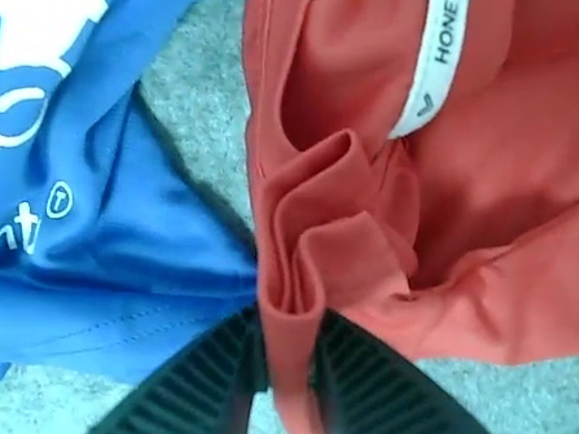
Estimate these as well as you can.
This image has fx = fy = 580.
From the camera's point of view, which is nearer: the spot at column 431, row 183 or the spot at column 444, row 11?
the spot at column 444, row 11
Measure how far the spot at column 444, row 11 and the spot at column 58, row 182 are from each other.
127 mm
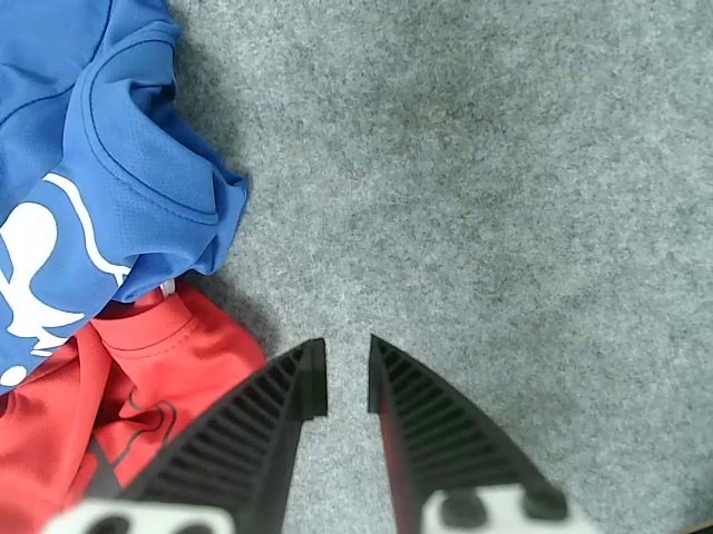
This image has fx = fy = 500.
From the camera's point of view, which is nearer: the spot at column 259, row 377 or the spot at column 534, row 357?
the spot at column 259, row 377
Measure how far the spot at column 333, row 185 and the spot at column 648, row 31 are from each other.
157 mm
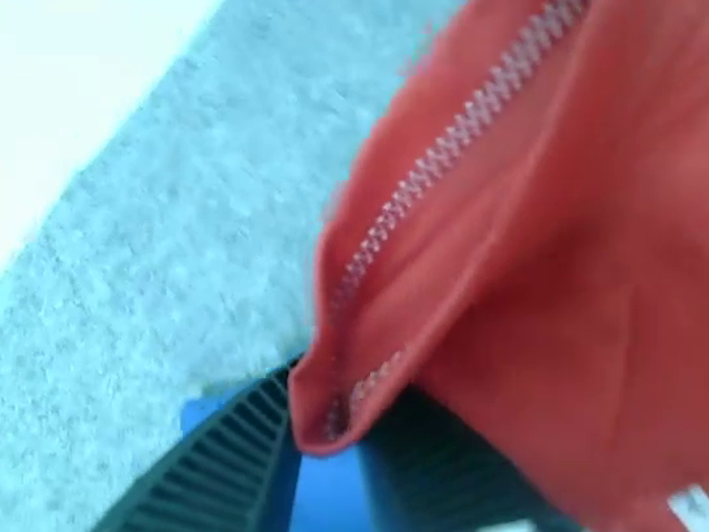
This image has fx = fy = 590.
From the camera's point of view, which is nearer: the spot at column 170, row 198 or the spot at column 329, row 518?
the spot at column 329, row 518
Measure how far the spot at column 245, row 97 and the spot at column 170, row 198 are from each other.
59 mm
